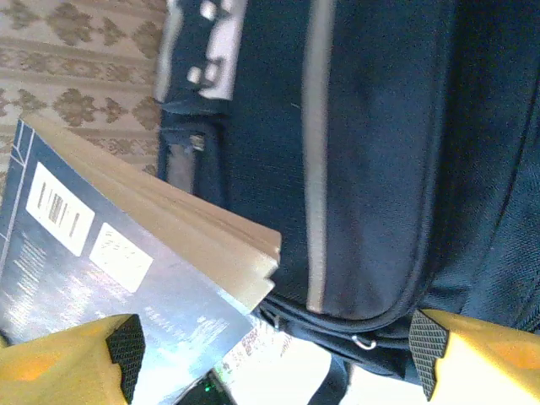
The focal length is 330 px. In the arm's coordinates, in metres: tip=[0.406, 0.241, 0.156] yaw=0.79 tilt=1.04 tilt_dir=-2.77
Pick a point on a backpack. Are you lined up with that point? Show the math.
Backpack: pixel (380, 159)
Where the gripper would land, going straight down: (463, 267)
Error right in the image ≈ -0.030 m
Error up in the image ≈ 0.050 m
Image right, in the arm's axes = (cos(yaw), sin(yaw)) = (cos(0.79), sin(0.79)) = (0.704, 0.710)
Image up, in the arm's axes = (-sin(yaw), cos(yaw)) = (-0.710, 0.704)
Move = error right * image right + error up * image up = -0.030 * (0.704, 0.710) + 0.050 * (-0.710, 0.704) = (-0.057, 0.014) m
Goal = tip + move = (0.406, 0.241) + (-0.057, 0.014) = (0.349, 0.255) m
Distance to move = sqrt((-0.057)^2 + 0.014^2) = 0.059 m
Lined up (within 0.02 m)? 0.059 >= 0.02, so no
